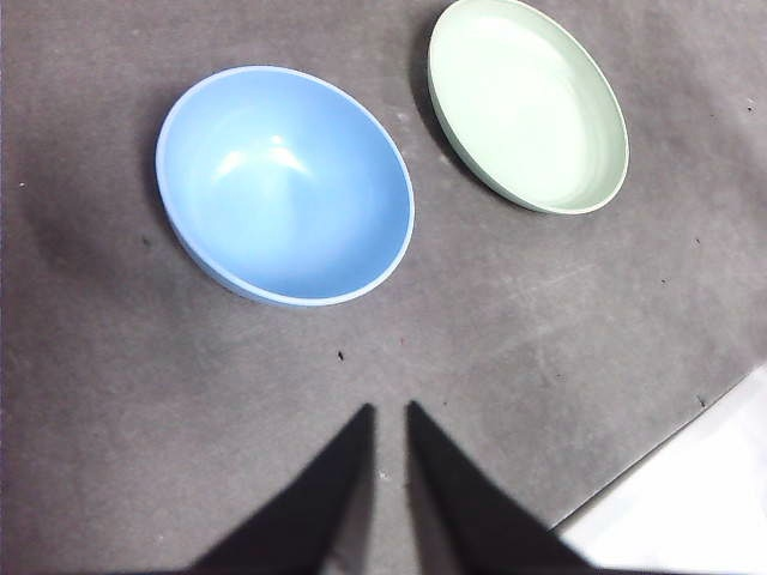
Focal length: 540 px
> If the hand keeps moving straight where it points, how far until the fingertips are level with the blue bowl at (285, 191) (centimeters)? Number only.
22.7
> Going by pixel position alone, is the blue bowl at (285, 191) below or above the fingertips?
above
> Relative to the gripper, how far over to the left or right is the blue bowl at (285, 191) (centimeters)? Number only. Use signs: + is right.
-6.6
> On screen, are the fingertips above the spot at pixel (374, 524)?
yes
